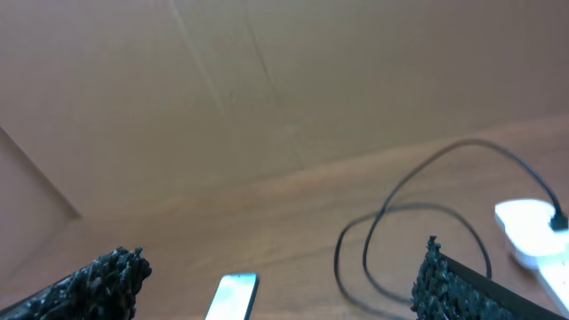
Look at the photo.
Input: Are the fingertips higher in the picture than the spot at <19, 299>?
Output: Yes
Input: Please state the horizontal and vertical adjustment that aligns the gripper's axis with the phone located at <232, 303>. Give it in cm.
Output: Left 8.1cm and down 33.3cm
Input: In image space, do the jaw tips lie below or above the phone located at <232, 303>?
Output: Above
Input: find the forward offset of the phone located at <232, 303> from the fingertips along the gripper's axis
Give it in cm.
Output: 25.2cm
